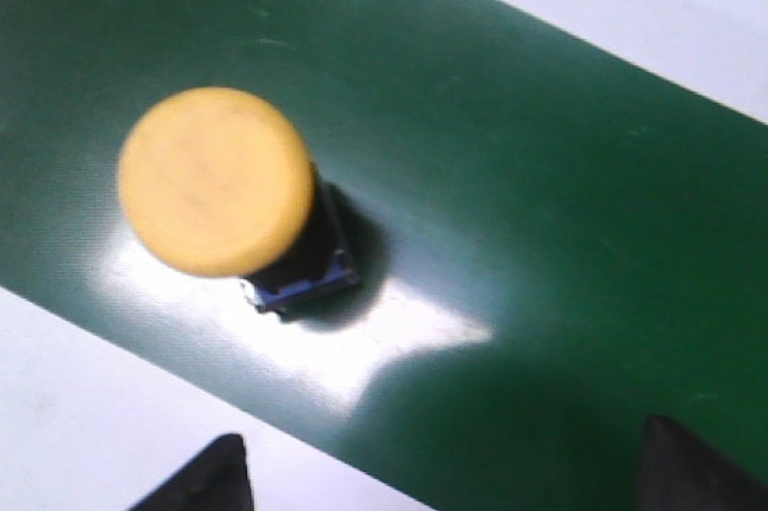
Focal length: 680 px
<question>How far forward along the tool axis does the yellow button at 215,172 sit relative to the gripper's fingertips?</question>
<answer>3.6 cm.</answer>
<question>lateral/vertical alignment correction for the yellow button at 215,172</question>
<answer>Left by 4.6 cm, up by 4.6 cm.</answer>
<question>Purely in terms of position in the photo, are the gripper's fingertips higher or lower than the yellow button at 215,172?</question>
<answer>Lower.</answer>
